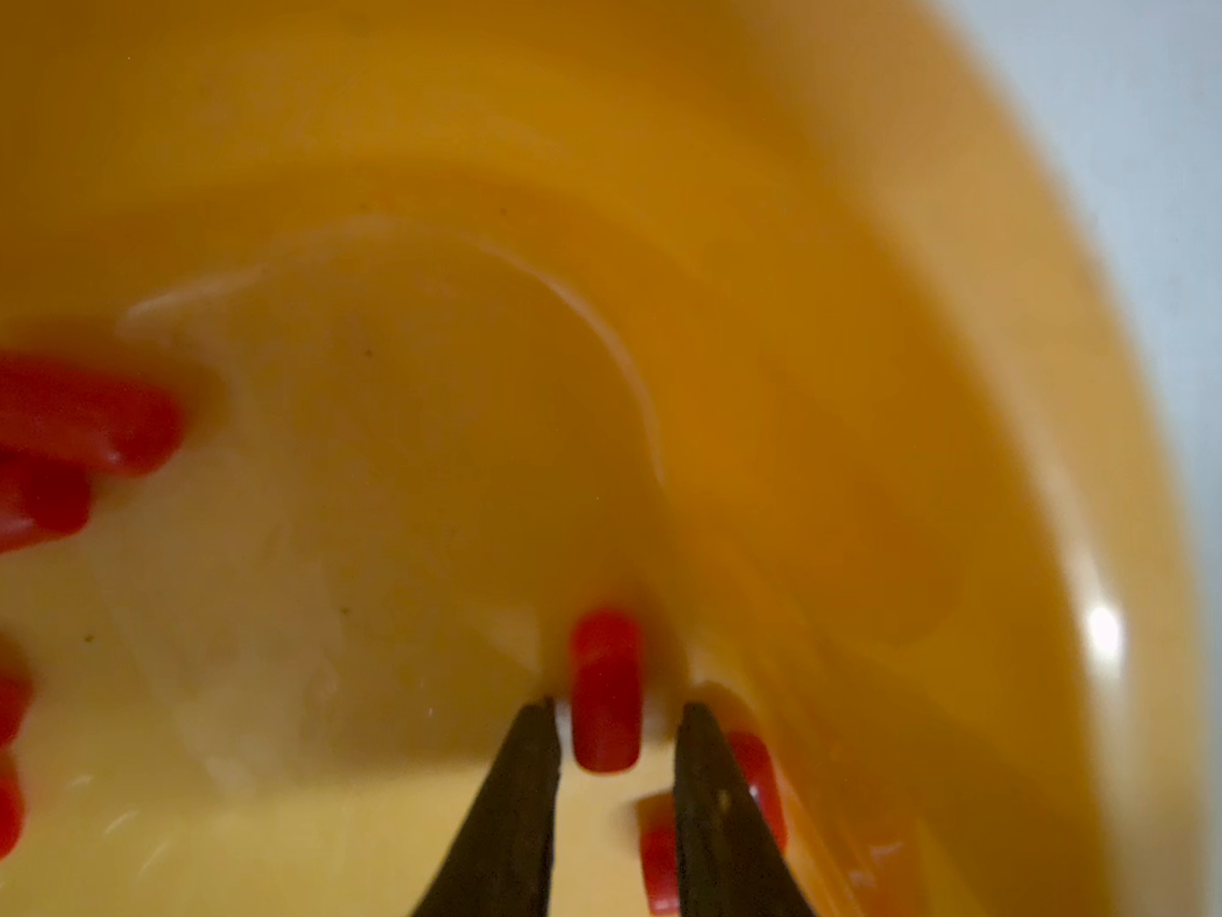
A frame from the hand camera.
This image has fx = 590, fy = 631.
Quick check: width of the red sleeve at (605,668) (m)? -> 0.011
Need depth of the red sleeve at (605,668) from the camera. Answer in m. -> 0.090
